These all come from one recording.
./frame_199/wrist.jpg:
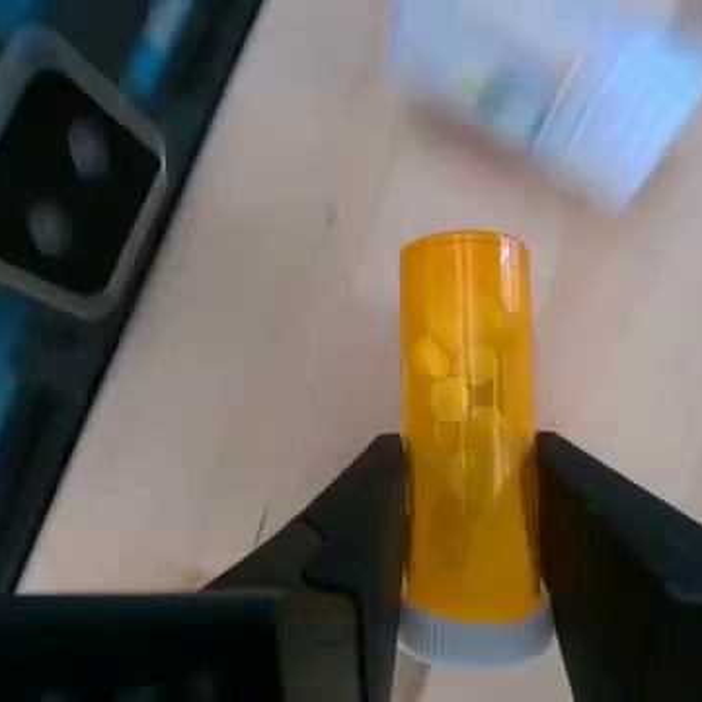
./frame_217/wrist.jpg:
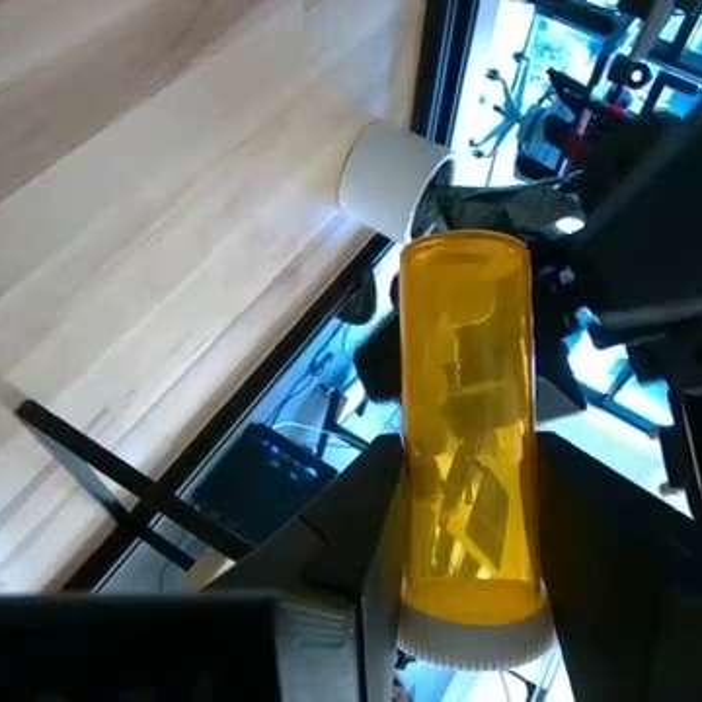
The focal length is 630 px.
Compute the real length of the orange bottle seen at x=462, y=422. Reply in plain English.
I'd put the orange bottle seen at x=462, y=422 at 6.0 centimeters.
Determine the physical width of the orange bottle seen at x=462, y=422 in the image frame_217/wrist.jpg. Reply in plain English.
About 2.0 centimeters across.
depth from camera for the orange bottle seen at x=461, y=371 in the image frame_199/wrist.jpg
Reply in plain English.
9.5 centimeters.
